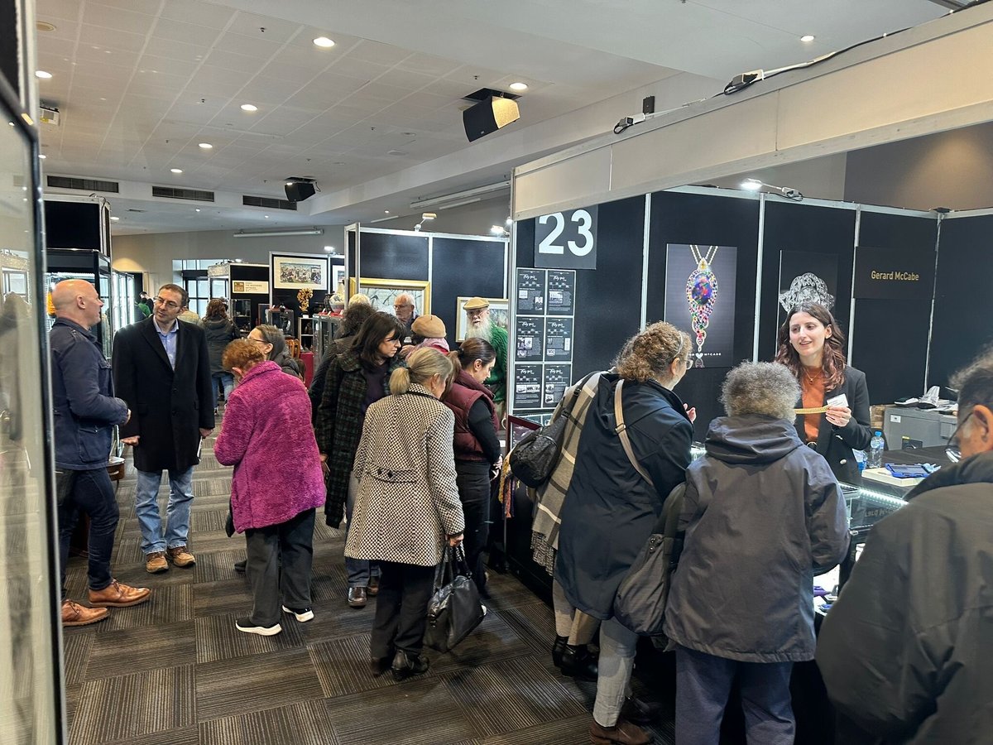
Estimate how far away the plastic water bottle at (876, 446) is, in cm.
275.9
